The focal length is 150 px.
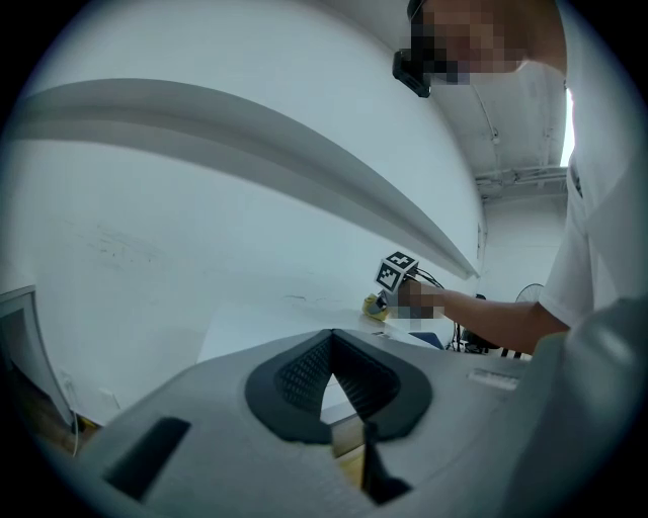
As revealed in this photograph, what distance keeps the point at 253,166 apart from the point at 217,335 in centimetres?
49.8

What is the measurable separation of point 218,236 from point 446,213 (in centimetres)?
125.8

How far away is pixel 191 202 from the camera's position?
35.4 centimetres

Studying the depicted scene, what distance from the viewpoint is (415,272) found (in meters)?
0.322

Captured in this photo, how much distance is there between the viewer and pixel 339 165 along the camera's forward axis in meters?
0.509

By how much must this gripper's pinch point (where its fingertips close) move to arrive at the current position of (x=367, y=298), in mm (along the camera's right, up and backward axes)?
(114, -67, -324)

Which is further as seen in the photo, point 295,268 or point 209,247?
point 295,268

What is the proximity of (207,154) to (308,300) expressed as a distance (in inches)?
24.44

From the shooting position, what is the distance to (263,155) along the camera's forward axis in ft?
1.471

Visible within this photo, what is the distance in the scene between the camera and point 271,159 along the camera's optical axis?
46.3cm

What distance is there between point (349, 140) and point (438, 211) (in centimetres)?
72.4

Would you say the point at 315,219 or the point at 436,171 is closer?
the point at 315,219

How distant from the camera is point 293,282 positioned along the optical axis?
533 mm

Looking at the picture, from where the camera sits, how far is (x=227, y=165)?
395mm

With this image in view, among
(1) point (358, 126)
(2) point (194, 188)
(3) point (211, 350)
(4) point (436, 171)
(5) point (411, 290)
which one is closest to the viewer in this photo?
(3) point (211, 350)

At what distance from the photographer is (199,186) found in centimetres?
36.1

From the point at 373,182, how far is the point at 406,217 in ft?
1.174

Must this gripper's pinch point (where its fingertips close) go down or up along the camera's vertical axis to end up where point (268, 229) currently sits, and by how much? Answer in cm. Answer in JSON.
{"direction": "up", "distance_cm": 15.0}

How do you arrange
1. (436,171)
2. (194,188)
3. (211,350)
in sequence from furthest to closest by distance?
(436,171), (194,188), (211,350)

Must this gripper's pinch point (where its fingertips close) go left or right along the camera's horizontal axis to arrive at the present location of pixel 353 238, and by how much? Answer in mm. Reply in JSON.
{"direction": "right", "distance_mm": 117}

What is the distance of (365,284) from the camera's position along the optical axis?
714mm

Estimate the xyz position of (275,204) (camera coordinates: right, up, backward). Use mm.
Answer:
(-168, 182, -488)

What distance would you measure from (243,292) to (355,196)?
59.7 centimetres

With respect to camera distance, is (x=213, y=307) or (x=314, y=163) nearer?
(x=213, y=307)

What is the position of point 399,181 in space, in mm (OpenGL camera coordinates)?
(310, 323, -566)

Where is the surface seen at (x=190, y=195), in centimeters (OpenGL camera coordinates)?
(-40.3, 18.8, -35.0)

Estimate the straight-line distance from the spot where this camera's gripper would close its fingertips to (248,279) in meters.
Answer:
0.429
